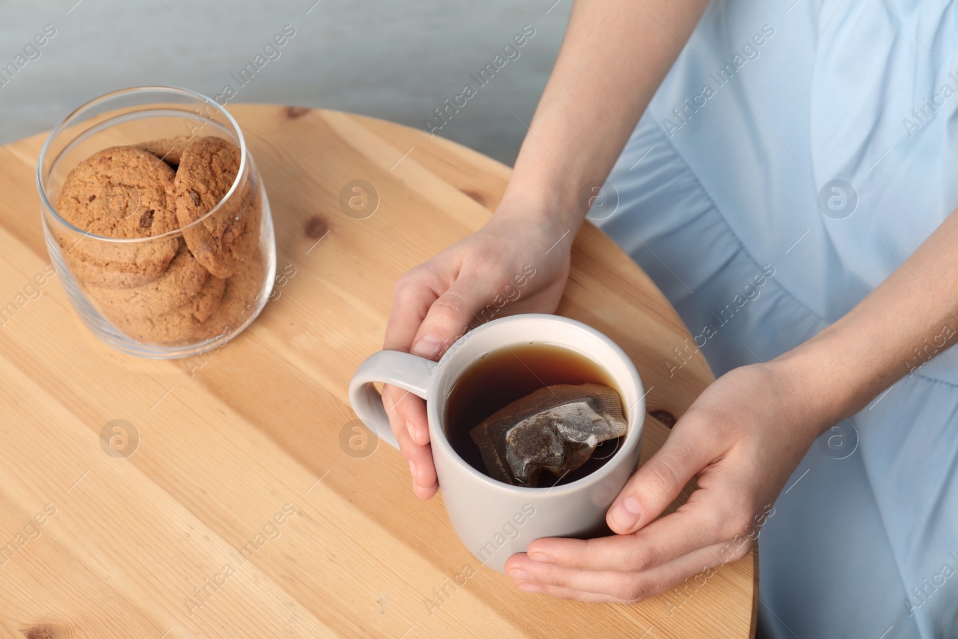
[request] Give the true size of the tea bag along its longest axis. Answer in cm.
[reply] 6.0
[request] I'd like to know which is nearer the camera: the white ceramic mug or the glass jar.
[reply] white ceramic mug
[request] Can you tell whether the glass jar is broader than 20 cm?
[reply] No.
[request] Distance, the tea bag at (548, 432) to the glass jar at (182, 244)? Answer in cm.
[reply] 18.8
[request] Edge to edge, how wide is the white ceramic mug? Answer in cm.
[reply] 9.8
